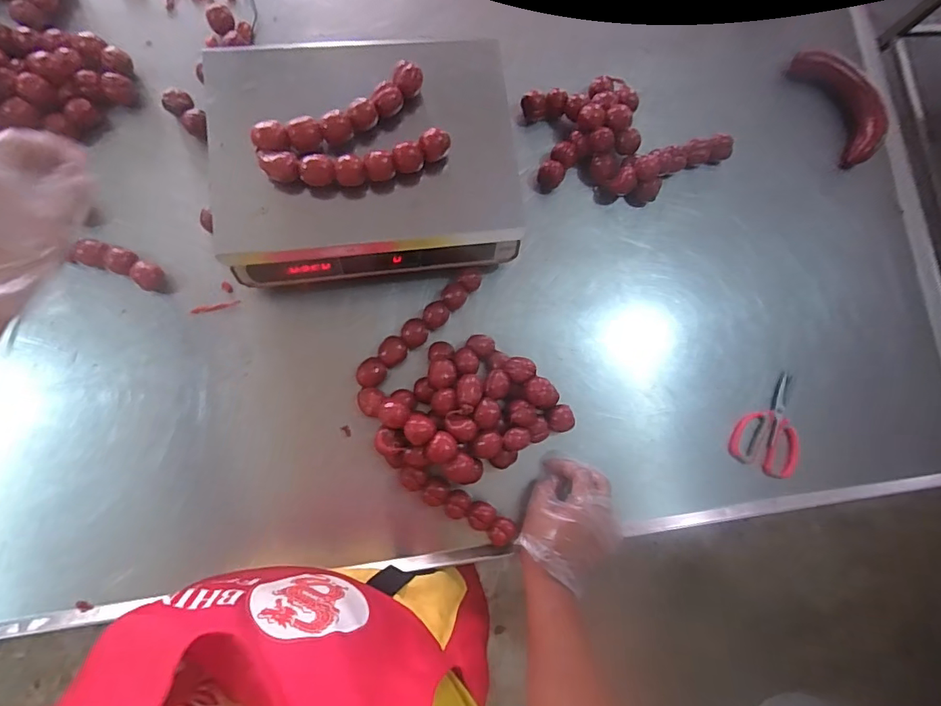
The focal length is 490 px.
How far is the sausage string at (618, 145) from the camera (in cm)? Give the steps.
Edges: (521, 117), (732, 149)
Actual size ≈ 30.5 cm
Size in the image = √((732 − 521)² + (149 − 117)²) = 213 px
Distance = focal length × actual size ÷ size in the image = 490 × 30.5 ÷ 213 = 70.2 cm
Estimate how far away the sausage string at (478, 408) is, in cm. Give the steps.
Edges: (382, 340), (515, 533)
Actual size ≈ 29.3 cm
Size in the image = √((515 − 382)² + (533 − 340)²) = 234 px
Distance = focal length × actual size ÷ size in the image = 490 × 29.3 ÷ 234 = 61.4 cm
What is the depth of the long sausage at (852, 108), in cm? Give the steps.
Edges: (803, 51), (867, 160)
Actual size ≈ 19.6 cm
Size in the image = √((867 − 803)² + (160 − 51)²) = 126 px
Distance = focal length × actual size ÷ size in the image = 490 × 19.6 ÷ 126 = 76.2 cm
